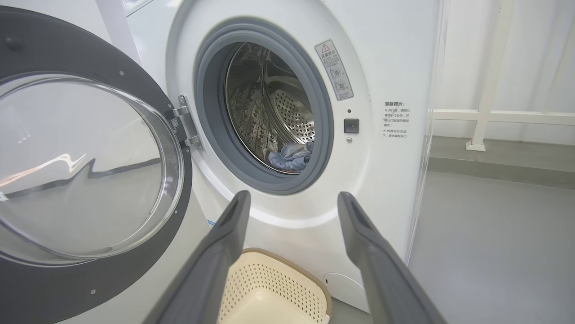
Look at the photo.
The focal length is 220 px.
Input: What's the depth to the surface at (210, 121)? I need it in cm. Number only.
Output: 51.8
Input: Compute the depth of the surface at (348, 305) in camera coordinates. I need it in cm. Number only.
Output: 54.4
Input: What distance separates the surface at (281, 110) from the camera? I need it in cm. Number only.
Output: 81.5
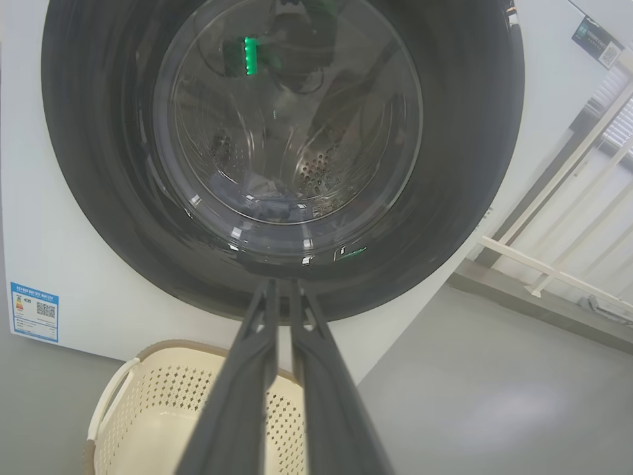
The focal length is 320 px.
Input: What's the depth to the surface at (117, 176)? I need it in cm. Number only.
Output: 33.4
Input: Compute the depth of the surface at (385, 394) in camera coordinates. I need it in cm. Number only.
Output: 75.4
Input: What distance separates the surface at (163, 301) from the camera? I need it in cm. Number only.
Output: 44.8
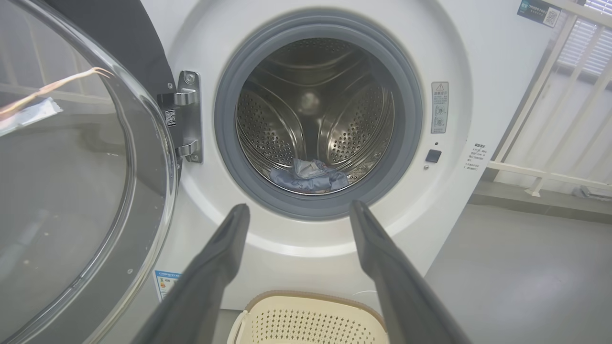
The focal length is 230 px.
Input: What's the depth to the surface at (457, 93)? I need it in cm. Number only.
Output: 34.8
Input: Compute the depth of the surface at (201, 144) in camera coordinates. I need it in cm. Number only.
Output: 36.5
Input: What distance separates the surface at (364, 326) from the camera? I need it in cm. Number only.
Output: 48.3
